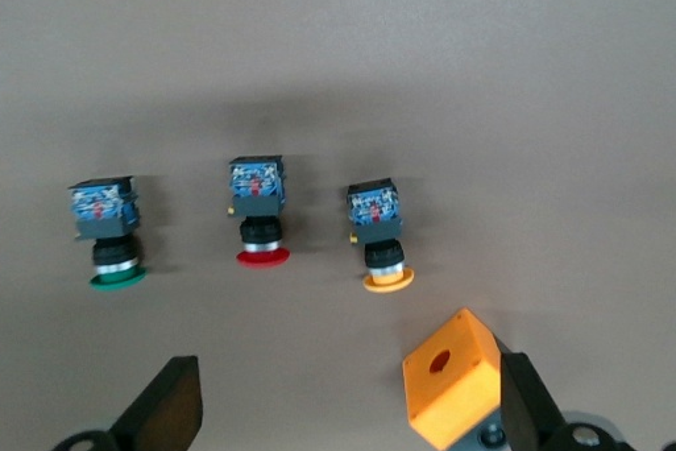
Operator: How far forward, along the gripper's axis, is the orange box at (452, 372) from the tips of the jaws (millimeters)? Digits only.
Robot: 186
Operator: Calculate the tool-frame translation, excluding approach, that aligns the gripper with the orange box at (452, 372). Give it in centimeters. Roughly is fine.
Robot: 6 right, then 10 down
